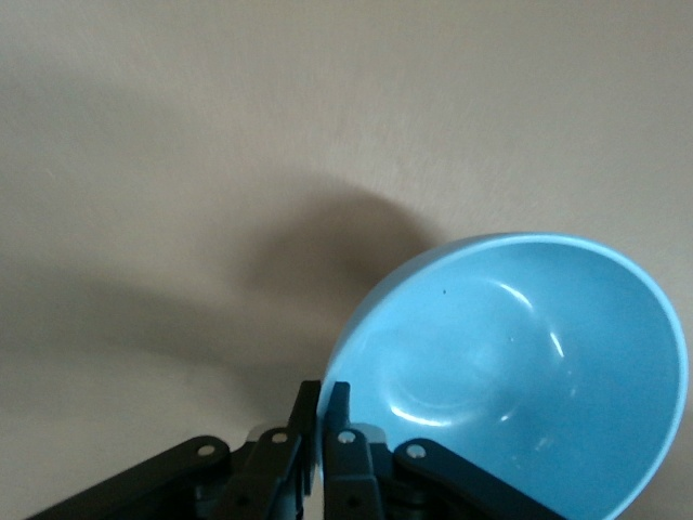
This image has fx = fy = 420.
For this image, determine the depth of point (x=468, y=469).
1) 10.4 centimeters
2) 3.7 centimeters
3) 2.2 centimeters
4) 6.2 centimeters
1) 10.4 centimeters
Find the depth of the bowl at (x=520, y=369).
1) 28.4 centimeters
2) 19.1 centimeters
2) 19.1 centimeters
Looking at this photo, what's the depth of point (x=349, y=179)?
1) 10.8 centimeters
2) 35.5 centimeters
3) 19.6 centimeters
3) 19.6 centimeters
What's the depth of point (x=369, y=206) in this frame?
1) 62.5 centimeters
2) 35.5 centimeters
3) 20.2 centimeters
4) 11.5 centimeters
3) 20.2 centimeters
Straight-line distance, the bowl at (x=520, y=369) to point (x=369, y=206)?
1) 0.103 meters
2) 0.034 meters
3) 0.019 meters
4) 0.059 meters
1) 0.103 meters
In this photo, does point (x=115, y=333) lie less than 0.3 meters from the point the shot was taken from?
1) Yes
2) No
1) Yes
